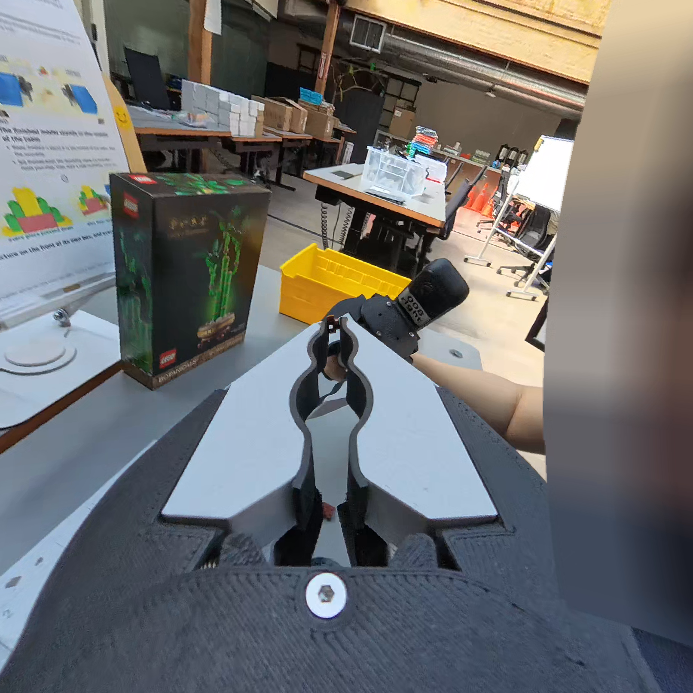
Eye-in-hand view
What's the z-distance of the dark Lego box at (x=187, y=273) from the camera? Use millimetres. No need to be exact.
417 mm
depth check: the point at (x=300, y=137) vs the stand at (x=4, y=157), which is farther
The point at (x=300, y=137)
how far the dark Lego box at (x=187, y=273) from the stand at (x=4, y=157)
Use millimetres. No need to be exact.
182 mm
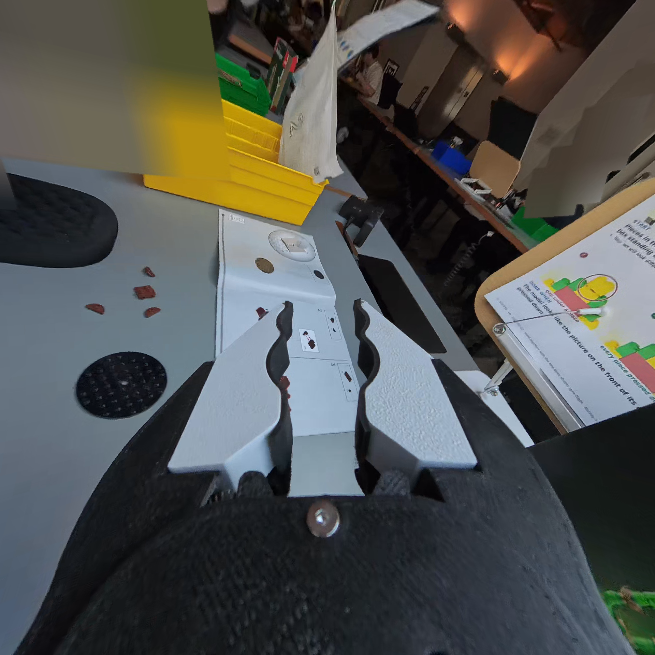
What's the z-distance of the table at (x=42, y=354) from the camera? Use millimetres. No need to be exact.
230 mm
depth check: the black round studded plate at (x=121, y=384) vs the open instruction booklet at (x=276, y=283), which is farther
The open instruction booklet
how far the table at (x=42, y=354) from the open instruction booklet at (x=276, y=283)
Use millimetres. No need to be exact.
250 mm
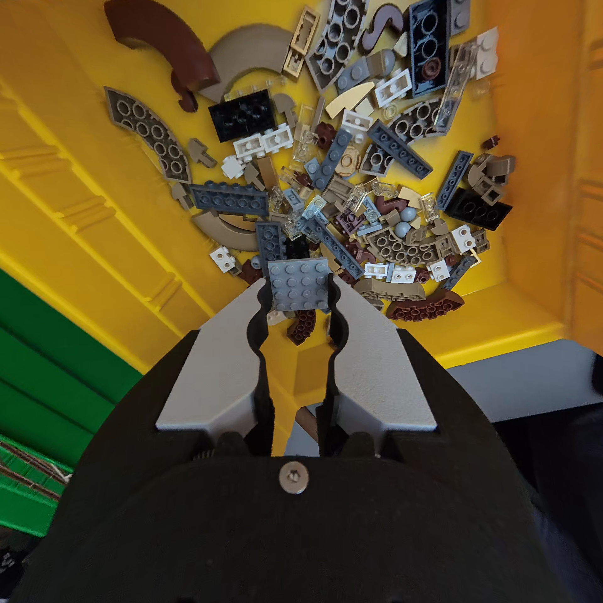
What's the z-distance of the yellow bin at (x=98, y=202) from the camera? Use millimetres. No need to be exact.
119 mm
depth check: the green bin at (x=49, y=375) vs the light grey square studded plate at (x=298, y=283), which is farther
The green bin
how far the yellow bin at (x=98, y=202) from the green bin at (x=49, y=375)
Use millimetres. No need to be exact.
144 mm
